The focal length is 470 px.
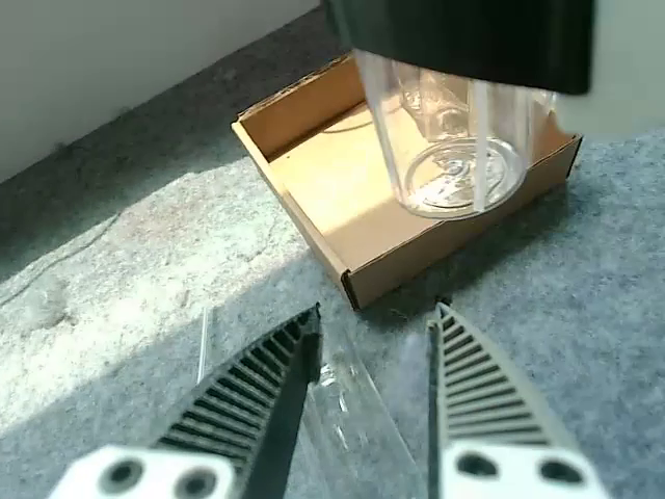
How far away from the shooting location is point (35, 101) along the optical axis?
14.95 inches

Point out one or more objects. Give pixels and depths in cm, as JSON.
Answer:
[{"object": "box floor", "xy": [313, 187], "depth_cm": 31.7}]

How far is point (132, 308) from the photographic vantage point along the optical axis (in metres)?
0.300

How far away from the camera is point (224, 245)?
310mm

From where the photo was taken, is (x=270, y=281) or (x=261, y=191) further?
(x=261, y=191)

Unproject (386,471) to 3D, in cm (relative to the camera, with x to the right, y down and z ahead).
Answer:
(2.5, 10.2, 21.6)

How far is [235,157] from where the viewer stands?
1.162 ft

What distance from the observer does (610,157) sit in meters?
0.278

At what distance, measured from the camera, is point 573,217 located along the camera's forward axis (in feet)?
0.862

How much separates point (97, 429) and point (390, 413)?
6.38 inches

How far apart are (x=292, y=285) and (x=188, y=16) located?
10.24 inches

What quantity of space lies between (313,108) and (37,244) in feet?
0.751

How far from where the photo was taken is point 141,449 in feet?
0.262

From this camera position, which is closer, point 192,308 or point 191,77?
point 192,308

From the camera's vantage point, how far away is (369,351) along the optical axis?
248 millimetres

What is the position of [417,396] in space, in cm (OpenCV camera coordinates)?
(4.2, 7.2, 23.0)

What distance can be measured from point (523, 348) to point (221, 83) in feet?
1.060

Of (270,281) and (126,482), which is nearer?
(126,482)
